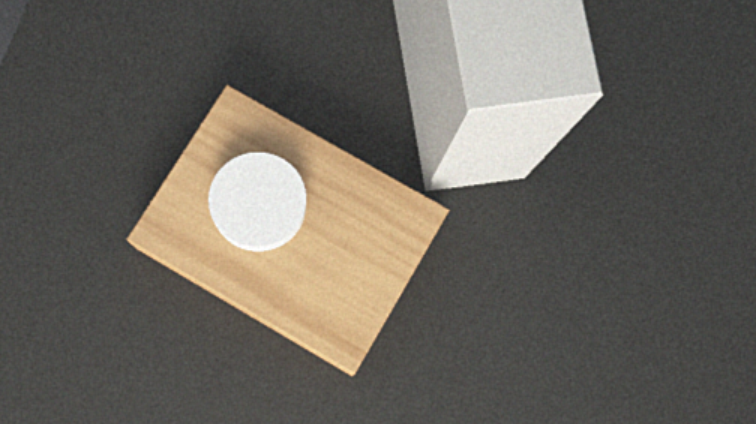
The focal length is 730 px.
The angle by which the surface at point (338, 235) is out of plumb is 90°.
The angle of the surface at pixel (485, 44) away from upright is 90°.
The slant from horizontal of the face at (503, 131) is 90°.
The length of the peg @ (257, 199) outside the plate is 9 millimeters.
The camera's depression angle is 74°.
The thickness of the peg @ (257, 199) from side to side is 44 millimeters.
